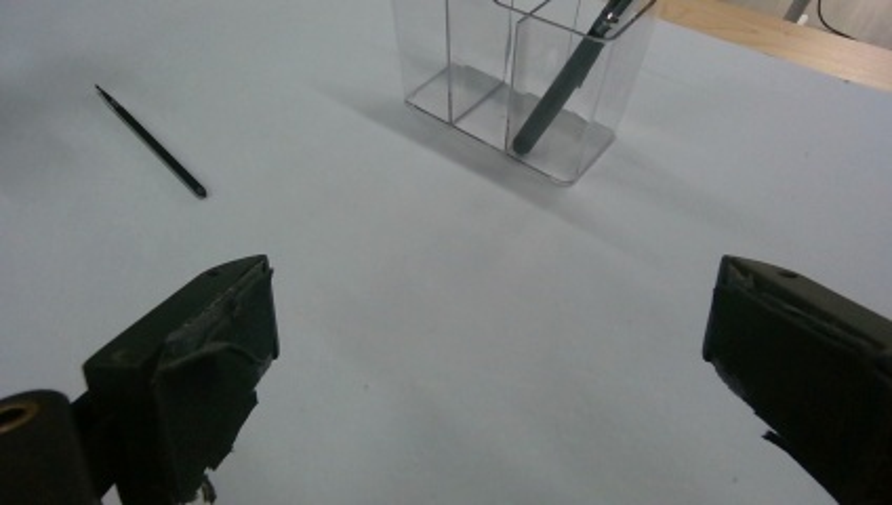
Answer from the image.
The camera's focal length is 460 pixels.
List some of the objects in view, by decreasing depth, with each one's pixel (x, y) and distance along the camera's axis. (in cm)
1. black pen: [118, 110]; 30.1 cm
2. clear plastic pen holder: [482, 68]; 23.2 cm
3. black pen: [575, 72]; 19.8 cm

